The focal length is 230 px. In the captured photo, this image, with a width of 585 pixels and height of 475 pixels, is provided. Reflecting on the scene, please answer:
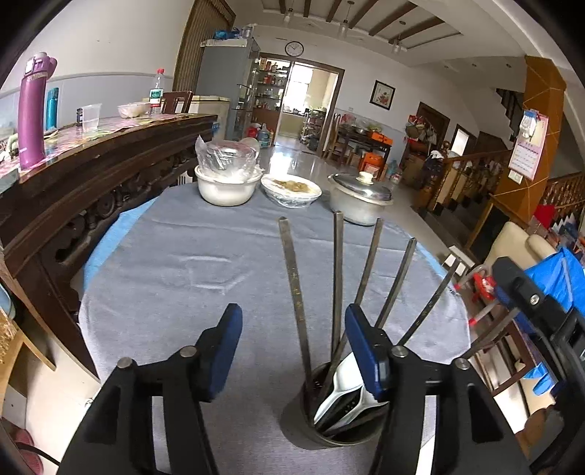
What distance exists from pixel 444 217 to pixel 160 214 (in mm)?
3338

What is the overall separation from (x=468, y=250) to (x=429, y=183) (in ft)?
4.63

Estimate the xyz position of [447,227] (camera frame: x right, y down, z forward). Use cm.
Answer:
(209.5, -30.9, 249.8)

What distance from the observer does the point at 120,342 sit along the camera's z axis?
22.0 cm

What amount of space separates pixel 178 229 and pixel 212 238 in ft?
0.28

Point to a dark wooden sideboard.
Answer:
(91, 172)

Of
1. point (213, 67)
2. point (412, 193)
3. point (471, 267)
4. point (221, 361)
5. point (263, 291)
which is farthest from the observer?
point (412, 193)

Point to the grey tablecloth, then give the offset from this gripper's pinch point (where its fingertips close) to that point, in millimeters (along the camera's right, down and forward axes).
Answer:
[175,263], offset (-210, -11, 236)

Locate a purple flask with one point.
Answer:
[33,109]

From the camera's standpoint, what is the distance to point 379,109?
3.88 m

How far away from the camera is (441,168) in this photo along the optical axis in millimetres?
2549

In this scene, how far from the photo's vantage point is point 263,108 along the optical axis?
3925 millimetres

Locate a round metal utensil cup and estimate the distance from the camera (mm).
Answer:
(330, 425), 170 mm

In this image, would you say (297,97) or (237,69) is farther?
(297,97)

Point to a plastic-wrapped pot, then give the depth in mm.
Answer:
[226, 178], 509 mm

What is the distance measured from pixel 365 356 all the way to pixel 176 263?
0.38 m

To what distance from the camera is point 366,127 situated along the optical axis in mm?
4032

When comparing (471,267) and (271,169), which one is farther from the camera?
(271,169)

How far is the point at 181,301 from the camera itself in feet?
1.01

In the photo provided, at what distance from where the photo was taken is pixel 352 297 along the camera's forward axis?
39.9 centimetres

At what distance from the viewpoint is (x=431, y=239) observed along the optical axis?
2328 millimetres

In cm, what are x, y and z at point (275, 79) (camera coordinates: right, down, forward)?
(-34.4, -354.9, 363.8)

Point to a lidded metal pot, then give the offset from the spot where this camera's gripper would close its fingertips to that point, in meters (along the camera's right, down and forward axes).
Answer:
[360, 202], offset (0.193, -0.169, 0.471)
